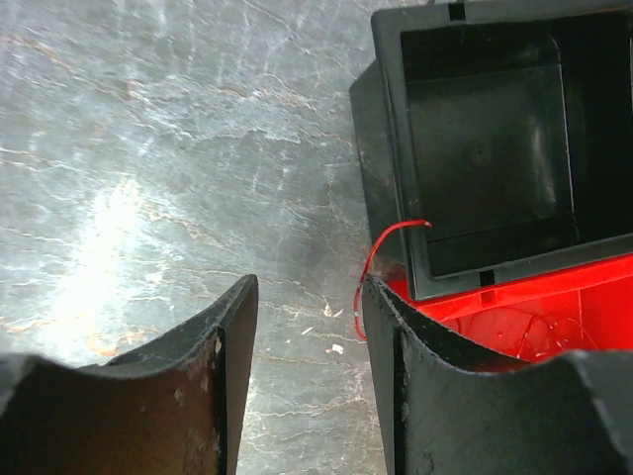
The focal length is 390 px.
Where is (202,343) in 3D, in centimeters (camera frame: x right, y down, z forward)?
(-2.4, 2.3, 8.4)

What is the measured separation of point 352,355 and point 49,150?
209 mm

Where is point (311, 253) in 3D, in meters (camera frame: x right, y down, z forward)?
(-0.002, 0.010, 0.234)

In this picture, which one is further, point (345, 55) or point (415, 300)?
point (345, 55)

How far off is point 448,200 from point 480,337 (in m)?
0.10

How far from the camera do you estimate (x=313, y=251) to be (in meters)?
0.23

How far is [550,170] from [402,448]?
0.23 m

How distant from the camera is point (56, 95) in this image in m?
0.20

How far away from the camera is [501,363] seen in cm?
6.7

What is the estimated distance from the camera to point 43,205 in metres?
0.21

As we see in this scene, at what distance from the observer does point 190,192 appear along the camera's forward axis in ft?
0.72

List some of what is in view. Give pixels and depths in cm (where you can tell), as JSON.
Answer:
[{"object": "red bin", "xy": [524, 317], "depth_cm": 26.1}, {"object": "black bin", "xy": [381, 148]}]

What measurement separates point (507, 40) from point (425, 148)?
7.1 centimetres

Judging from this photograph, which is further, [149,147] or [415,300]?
[149,147]

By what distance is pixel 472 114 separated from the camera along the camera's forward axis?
0.24 metres

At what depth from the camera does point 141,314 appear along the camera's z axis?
220 millimetres

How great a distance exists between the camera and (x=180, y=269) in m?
0.22

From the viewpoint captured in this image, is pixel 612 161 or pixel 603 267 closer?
pixel 603 267
